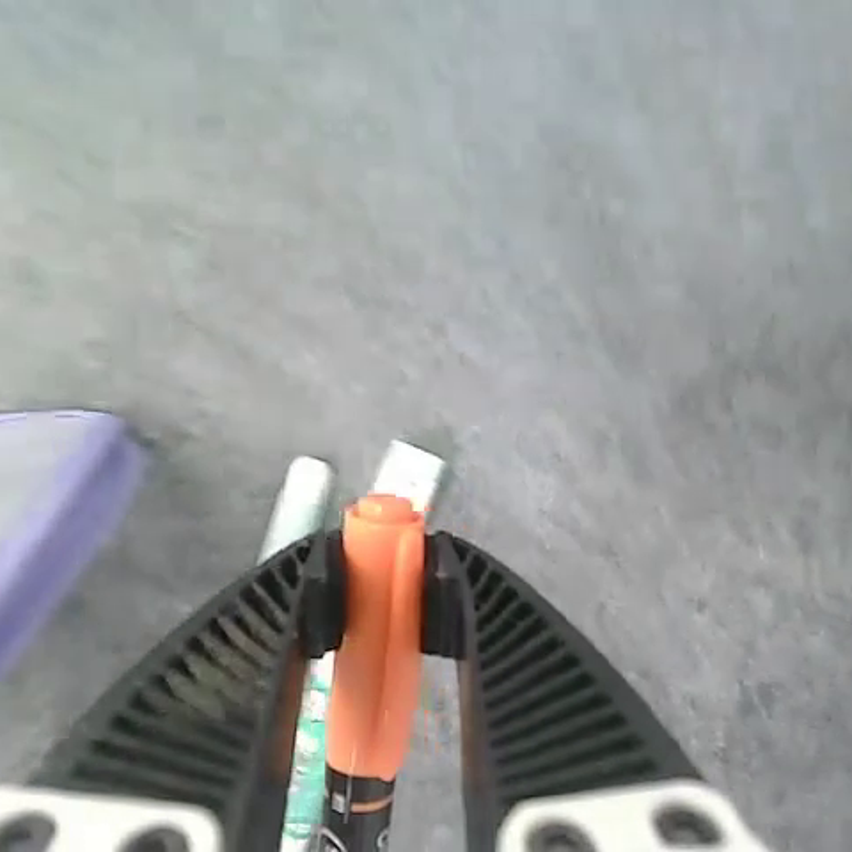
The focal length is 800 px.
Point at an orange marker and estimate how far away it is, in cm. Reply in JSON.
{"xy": [375, 693], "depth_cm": 12.9}
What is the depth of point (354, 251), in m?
0.306
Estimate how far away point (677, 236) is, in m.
0.284
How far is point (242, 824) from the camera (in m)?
0.078
